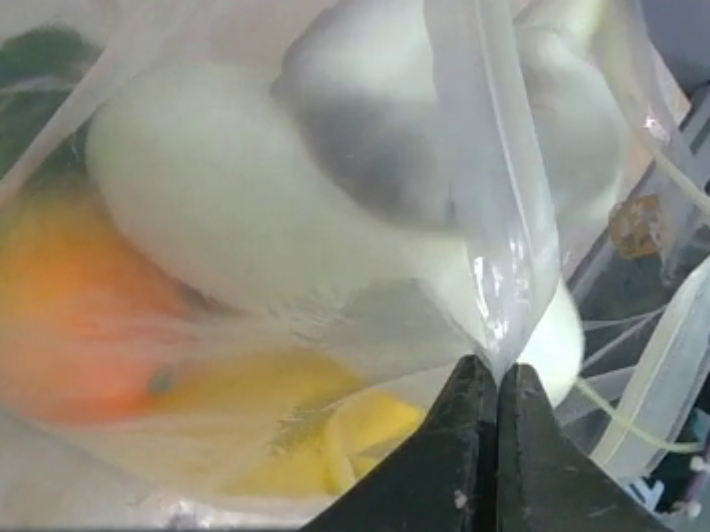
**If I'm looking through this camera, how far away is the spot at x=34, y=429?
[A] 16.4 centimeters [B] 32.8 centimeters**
B

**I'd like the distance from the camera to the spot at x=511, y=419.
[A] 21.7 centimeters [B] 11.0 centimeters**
B

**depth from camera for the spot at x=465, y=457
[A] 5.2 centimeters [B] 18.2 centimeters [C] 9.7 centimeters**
C

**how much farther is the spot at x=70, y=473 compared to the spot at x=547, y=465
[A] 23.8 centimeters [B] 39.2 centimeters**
A

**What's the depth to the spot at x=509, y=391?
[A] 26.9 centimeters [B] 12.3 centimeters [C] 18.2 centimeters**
B

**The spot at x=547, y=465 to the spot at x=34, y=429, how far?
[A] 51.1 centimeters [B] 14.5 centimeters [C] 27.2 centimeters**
C

